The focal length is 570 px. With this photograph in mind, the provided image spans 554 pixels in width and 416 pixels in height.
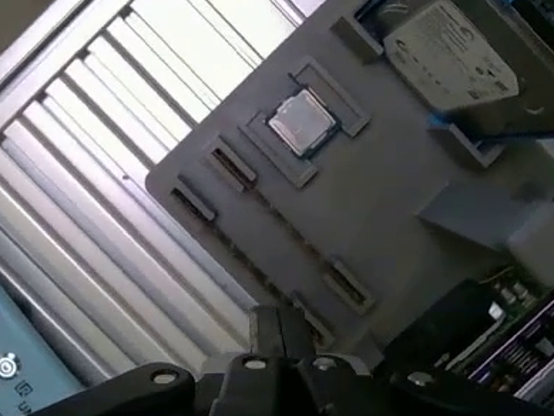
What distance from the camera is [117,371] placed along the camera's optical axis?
15.21 inches

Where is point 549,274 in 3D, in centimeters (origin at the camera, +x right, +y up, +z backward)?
(11.5, -2.8, -24.9)

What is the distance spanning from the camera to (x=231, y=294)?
386mm

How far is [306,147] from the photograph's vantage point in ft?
1.18

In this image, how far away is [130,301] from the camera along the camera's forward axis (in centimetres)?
38.2

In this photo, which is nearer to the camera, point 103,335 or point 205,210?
point 205,210

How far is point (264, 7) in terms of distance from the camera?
364 mm

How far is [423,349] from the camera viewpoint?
0.33m

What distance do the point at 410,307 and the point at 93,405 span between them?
31.5 cm

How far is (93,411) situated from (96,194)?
0.29 meters

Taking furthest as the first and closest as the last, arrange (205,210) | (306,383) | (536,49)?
(205,210)
(536,49)
(306,383)

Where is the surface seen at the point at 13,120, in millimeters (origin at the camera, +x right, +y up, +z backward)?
(-177, 58, -362)

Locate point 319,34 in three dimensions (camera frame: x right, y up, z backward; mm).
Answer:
(27, 113, -362)

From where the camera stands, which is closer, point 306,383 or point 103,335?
point 306,383

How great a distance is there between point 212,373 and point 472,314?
23.6 centimetres

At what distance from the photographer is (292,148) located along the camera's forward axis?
14.16 inches

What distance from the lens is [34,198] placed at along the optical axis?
36.9cm

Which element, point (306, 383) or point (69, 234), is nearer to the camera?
point (306, 383)

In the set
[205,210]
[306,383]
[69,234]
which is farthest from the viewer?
[69,234]

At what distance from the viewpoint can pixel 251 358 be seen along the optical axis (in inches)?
4.88

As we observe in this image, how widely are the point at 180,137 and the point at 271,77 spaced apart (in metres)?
0.07

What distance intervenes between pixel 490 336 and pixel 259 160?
169 millimetres

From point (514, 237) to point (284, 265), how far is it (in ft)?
0.54
